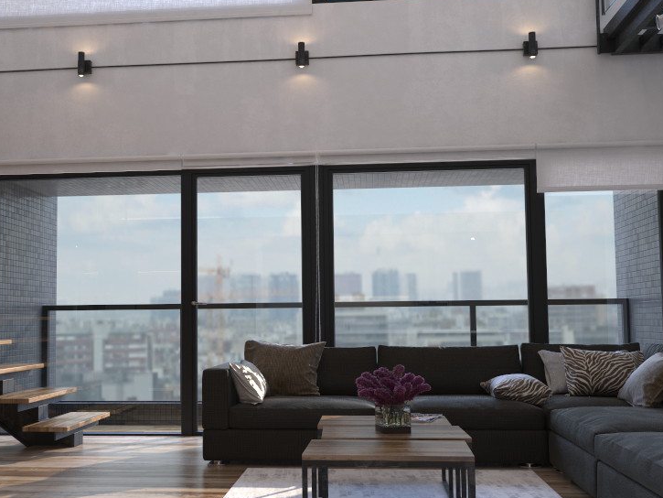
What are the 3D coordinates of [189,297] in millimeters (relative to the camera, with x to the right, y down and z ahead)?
(-1092, 370, 6191)

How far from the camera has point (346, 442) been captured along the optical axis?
11.1 feet

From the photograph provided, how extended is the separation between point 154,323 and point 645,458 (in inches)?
158

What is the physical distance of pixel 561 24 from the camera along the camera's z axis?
6188mm

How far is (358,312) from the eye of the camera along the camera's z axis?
20.2 feet

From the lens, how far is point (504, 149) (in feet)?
20.0

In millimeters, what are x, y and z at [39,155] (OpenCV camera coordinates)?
(-2297, -739, 6291)

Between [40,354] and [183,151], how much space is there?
1.94 meters

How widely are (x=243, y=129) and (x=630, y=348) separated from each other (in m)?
3.18

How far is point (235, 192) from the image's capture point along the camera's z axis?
6277 millimetres

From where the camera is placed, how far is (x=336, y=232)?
622 centimetres

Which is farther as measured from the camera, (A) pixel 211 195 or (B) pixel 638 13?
(A) pixel 211 195

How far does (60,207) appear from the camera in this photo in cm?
632

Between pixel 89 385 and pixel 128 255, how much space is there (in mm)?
1053

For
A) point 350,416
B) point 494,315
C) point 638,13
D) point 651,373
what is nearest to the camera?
point 350,416

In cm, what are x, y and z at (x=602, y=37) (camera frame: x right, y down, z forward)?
(198, -154, 610)

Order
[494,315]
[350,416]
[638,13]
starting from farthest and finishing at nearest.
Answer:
[494,315] > [638,13] > [350,416]

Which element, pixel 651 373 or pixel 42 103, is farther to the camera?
pixel 42 103

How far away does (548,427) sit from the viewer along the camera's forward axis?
4765mm

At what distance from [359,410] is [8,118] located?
12.2 ft

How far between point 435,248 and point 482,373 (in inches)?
43.9

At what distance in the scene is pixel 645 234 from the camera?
6.11m
